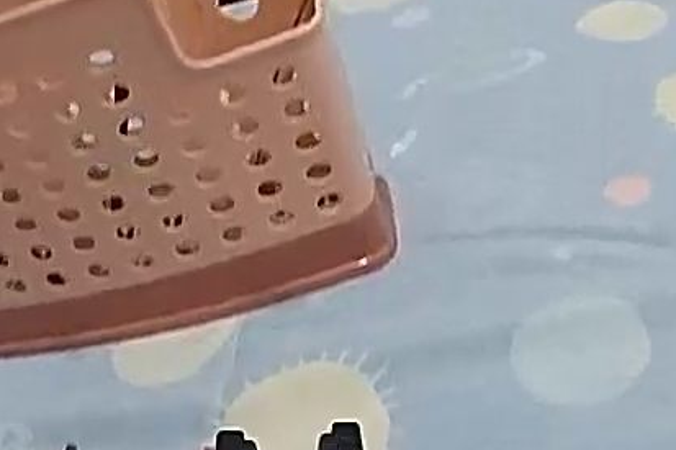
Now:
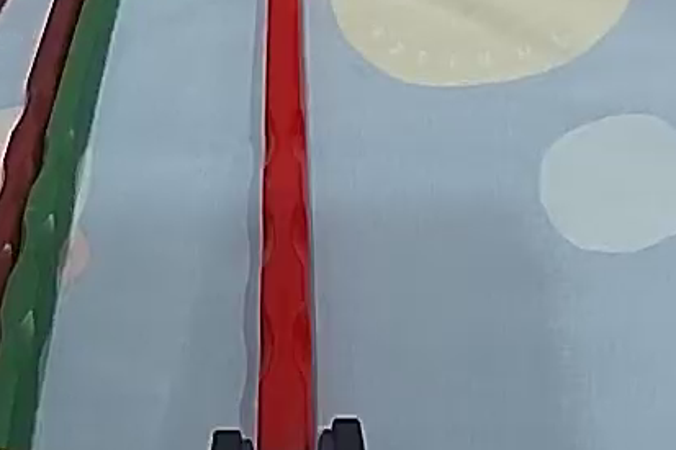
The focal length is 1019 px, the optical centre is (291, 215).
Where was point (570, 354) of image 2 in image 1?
out of view
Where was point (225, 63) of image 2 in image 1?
out of view
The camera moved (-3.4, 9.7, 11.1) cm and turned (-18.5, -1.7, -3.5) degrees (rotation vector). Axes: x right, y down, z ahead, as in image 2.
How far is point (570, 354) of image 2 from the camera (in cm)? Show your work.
Same point in image 1: out of view, so can't triangulate
Depth by eye ≈ 12.9 cm
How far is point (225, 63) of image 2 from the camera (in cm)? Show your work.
Same point in image 1: out of view, so can't triangulate
Depth by eye ≈ 17.7 cm
